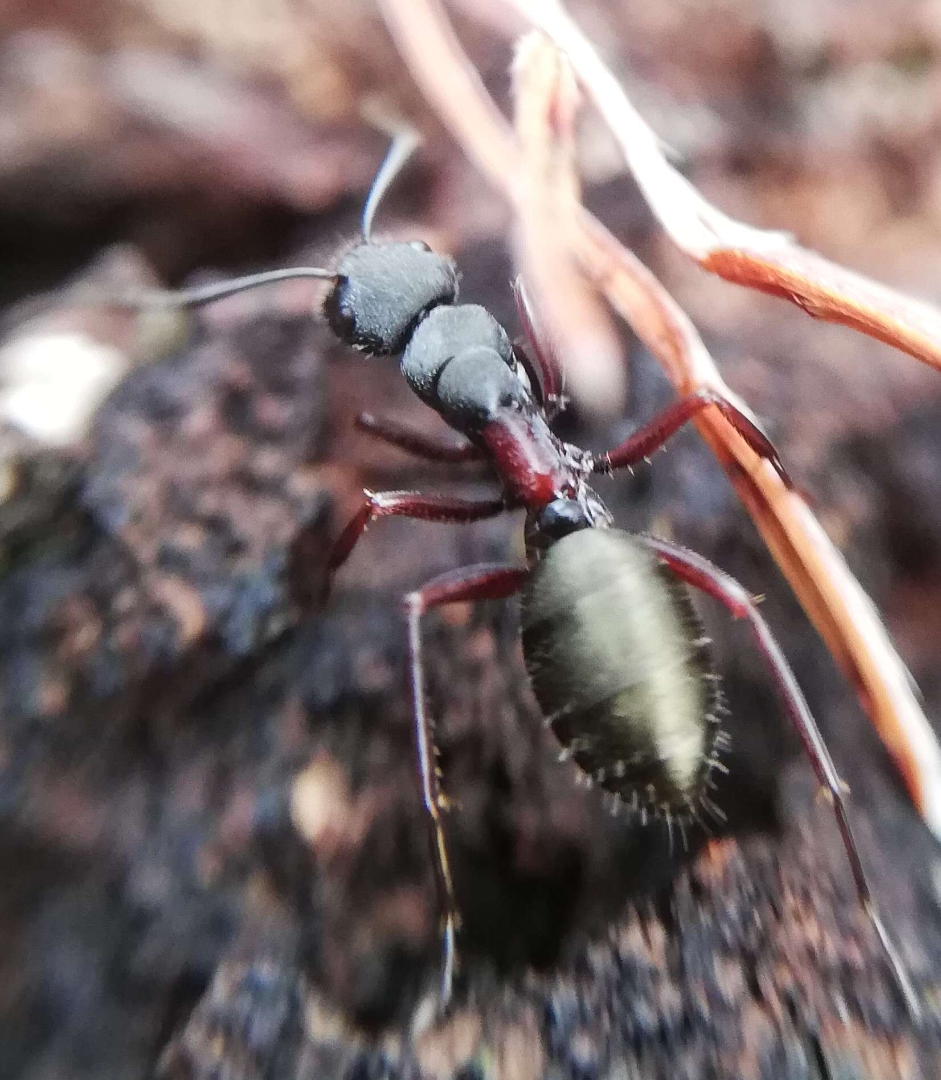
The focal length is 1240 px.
Physically, the ant at (574,548) is about 0.6 inches in length.
